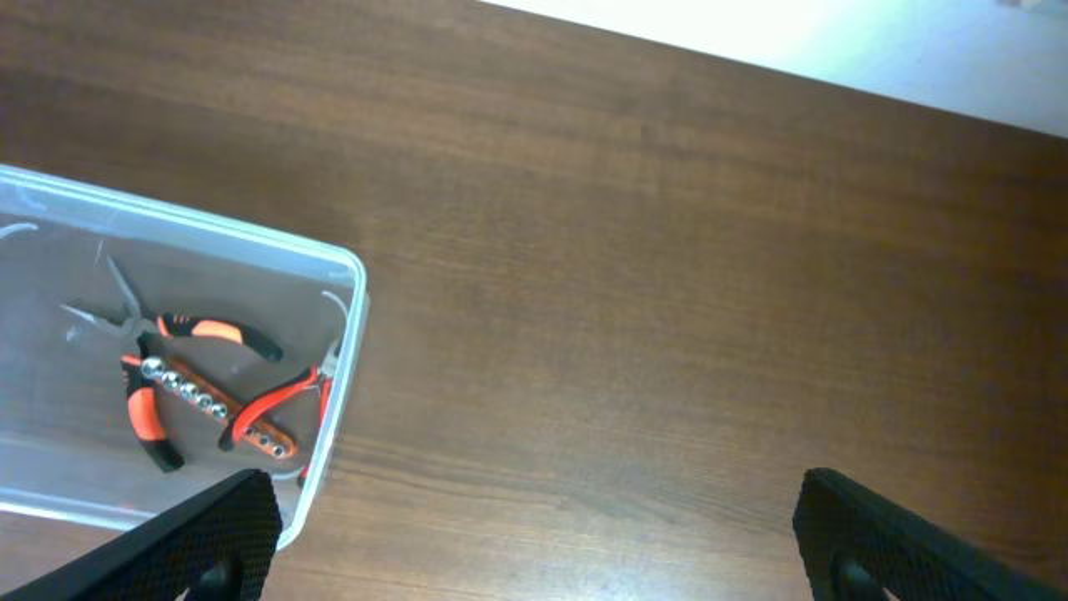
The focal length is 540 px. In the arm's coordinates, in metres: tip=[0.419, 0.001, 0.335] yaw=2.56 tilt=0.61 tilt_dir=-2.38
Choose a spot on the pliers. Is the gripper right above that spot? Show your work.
Pliers: pixel (142, 324)
Going straight down, the gripper lands at: (463, 412)
Gap right in the picture ~ -0.243 m
Gap up in the picture ~ 0.065 m
Picture right, in the arm's axes = (cos(yaw), sin(yaw)) = (cos(2.56), sin(2.56)) = (-0.836, 0.549)
Picture up, in the arm's axes = (-sin(yaw), cos(yaw)) = (-0.549, -0.836)
Move = gap right * picture right + gap up * picture up = -0.243 * (-0.836, 0.549) + 0.065 * (-0.549, -0.836) = (0.167, -0.188) m
Goal = tip + move = (0.419, 0.001) + (0.167, -0.188) = (0.586, -0.187) m
Distance to move = sqrt(0.167**2 + (-0.188)**2) = 0.251 m
Lined up (within 0.02 m)? 0.251 >= 0.02, so no
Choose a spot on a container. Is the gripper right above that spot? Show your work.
Container: pixel (217, 267)
Going straight down, the gripper lands at: (463, 412)
Gap right in the picture ~ -0.194 m
Gap up in the picture ~ 0.112 m
Picture right, in the arm's axes = (cos(yaw), sin(yaw)) = (cos(2.56), sin(2.56)) = (-0.836, 0.549)
Picture up, in the arm's axes = (-sin(yaw), cos(yaw)) = (-0.549, -0.836)
Move = gap right * picture right + gap up * picture up = -0.194 * (-0.836, 0.549) + 0.112 * (-0.549, -0.836) = (0.101, -0.200) m
Goal = tip + move = (0.419, 0.001) + (0.101, -0.200) = (0.520, -0.199) m
Distance to move = sqrt(0.101**2 + (-0.200)**2) = 0.224 m
Lined up (within 0.02 m)? 0.224 >= 0.02, so no
